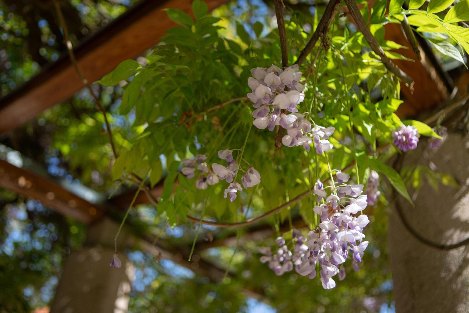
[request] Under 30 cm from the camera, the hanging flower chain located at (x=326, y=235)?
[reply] no
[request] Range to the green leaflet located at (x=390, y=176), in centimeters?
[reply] The camera depth at the green leaflet located at (x=390, y=176) is 74.2 cm.
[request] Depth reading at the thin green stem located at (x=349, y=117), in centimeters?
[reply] The depth of the thin green stem located at (x=349, y=117) is 68.3 cm.
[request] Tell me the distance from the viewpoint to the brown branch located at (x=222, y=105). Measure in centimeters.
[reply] The distance between the camera and the brown branch located at (x=222, y=105) comes out to 74.5 cm.
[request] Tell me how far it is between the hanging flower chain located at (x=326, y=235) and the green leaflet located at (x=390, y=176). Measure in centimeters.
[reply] The distance from the hanging flower chain located at (x=326, y=235) to the green leaflet located at (x=390, y=176) is 16.6 cm.
